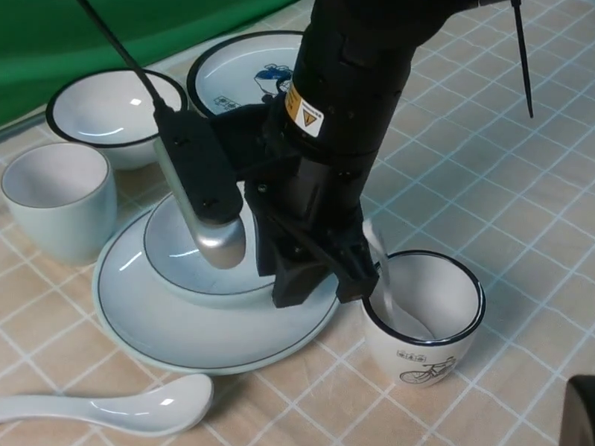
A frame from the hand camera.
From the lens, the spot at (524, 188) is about 60 centimetres away.
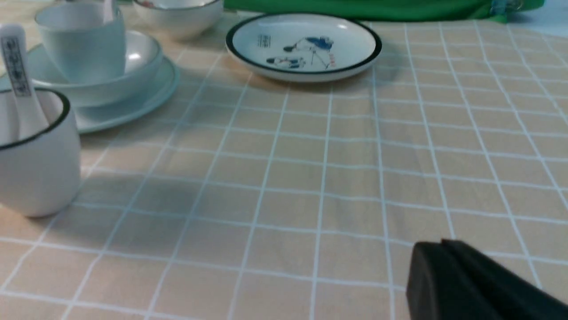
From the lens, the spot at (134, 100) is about 39 centimetres away.
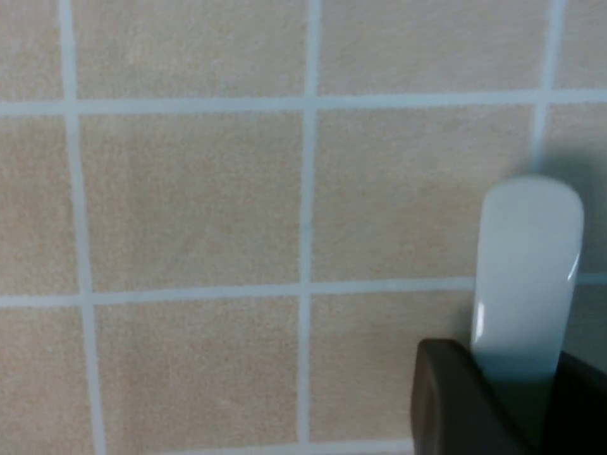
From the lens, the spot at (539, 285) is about 10 centimetres away.
